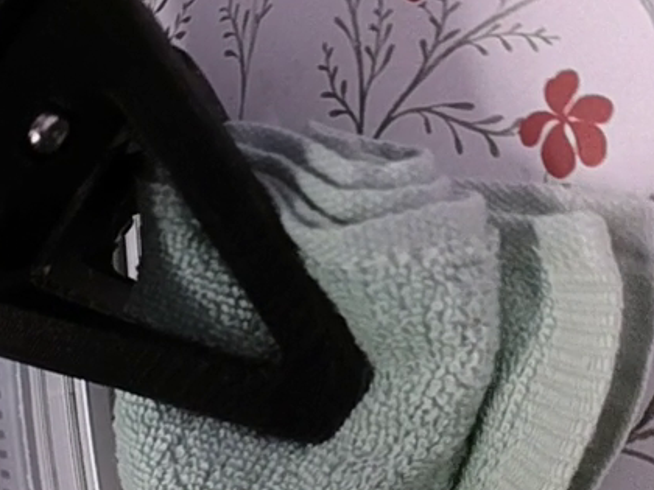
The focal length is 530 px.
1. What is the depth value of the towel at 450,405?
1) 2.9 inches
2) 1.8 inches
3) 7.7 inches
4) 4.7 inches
1) 2.9 inches
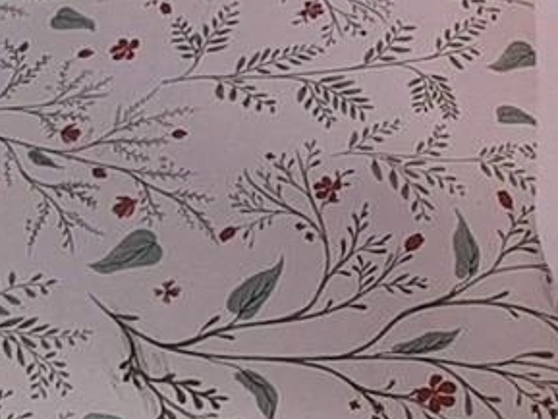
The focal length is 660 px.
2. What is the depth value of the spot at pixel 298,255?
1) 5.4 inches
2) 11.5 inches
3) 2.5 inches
2) 11.5 inches
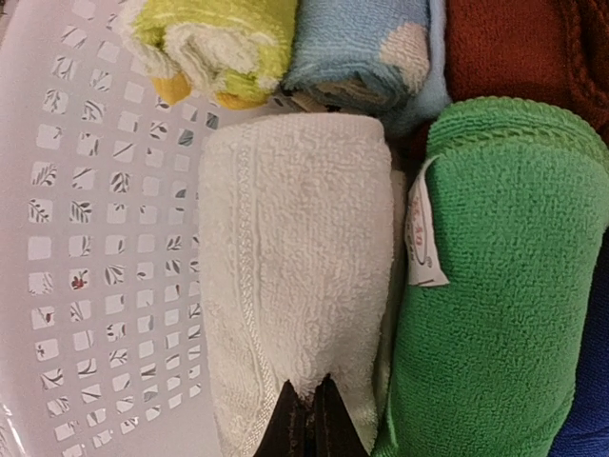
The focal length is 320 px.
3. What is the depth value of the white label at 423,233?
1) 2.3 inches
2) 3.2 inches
2) 3.2 inches
